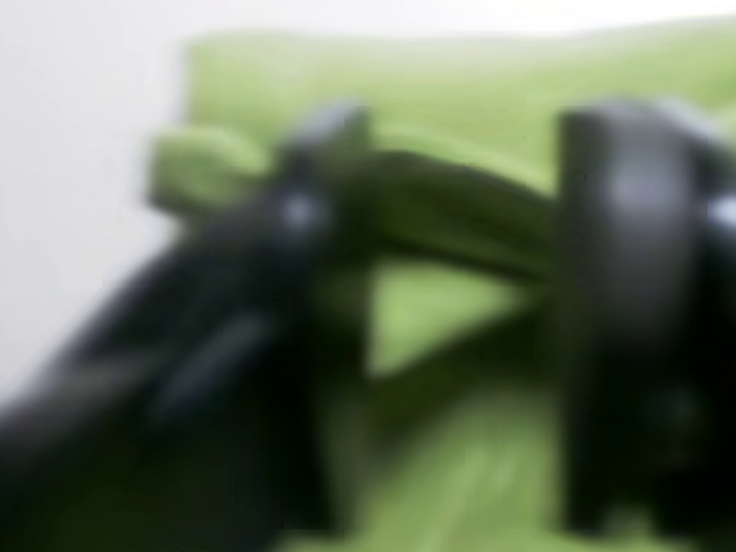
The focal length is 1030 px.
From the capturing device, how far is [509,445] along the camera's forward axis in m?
0.21

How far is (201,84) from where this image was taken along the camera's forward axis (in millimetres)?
245

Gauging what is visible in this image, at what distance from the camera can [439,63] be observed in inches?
8.90

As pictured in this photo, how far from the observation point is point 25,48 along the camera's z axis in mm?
261

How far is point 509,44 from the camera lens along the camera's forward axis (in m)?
0.22

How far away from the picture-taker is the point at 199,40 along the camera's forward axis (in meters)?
0.25

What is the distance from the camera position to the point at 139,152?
0.825 ft

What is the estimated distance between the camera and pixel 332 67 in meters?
0.23

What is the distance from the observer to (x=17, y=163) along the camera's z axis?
10.23 inches
